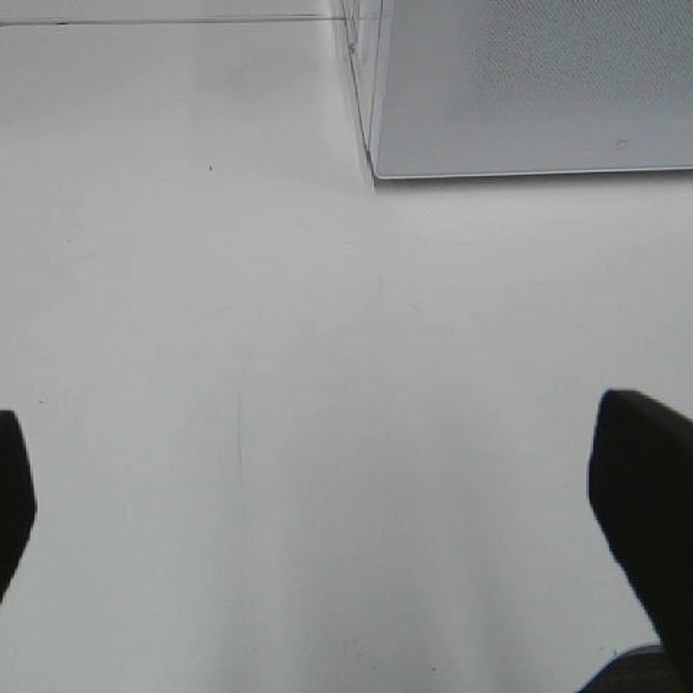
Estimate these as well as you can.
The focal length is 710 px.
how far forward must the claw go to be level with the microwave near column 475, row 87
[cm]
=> 39.0 cm
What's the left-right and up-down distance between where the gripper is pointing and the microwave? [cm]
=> 11.2 cm right, 4.5 cm up
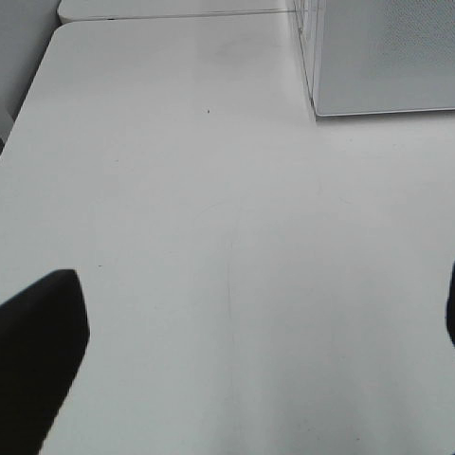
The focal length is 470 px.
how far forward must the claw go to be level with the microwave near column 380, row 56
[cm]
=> 38.6 cm
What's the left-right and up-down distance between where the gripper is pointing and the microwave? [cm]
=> 11.7 cm right, 4.6 cm up
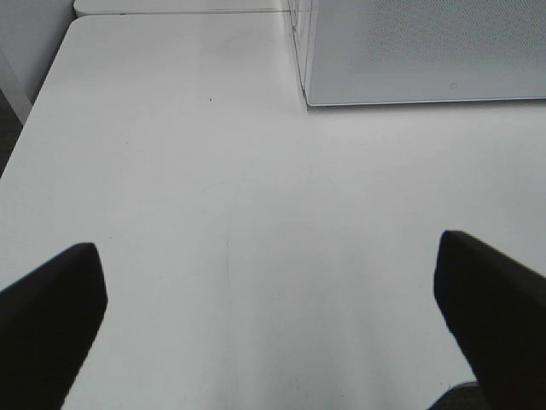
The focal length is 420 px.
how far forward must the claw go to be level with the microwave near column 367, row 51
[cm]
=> 39.0 cm
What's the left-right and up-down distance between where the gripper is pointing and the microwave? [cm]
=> 11.2 cm right, 4.5 cm up
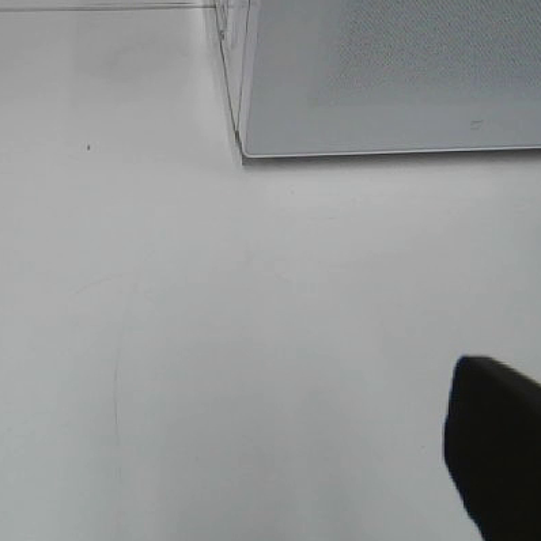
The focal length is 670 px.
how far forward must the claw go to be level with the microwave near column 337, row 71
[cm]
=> 38.9 cm
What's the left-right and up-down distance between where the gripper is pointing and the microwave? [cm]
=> 11.2 cm right, 4.5 cm up
